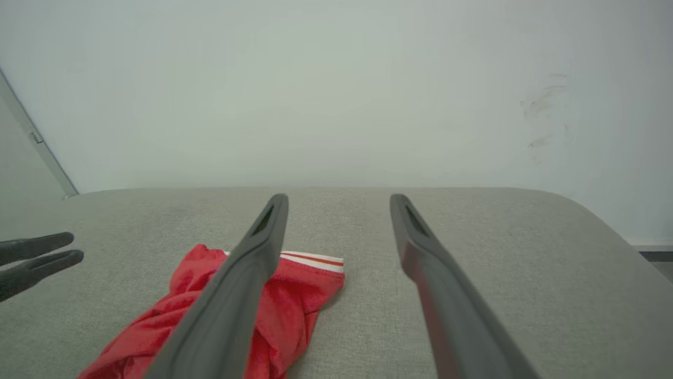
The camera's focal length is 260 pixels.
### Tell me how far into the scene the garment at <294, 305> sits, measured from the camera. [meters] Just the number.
0.236

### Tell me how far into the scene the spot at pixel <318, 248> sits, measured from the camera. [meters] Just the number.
0.338

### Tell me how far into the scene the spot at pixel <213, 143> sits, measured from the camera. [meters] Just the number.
0.683

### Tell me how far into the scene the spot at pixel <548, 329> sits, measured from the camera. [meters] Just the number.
0.228

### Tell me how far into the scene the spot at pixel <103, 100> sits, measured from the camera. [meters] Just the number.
0.667

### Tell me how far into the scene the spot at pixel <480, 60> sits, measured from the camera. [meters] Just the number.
0.506

